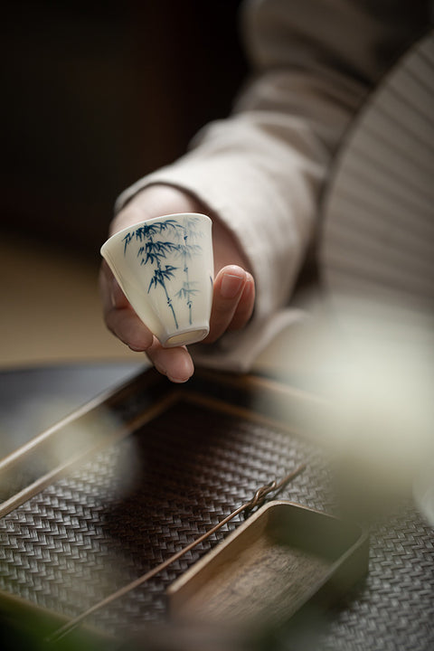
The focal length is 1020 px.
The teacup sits 19 inches from the camera.
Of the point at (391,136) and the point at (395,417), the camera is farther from the point at (391,136).
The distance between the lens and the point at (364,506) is 19 inches.
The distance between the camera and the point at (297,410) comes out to 22 inches.
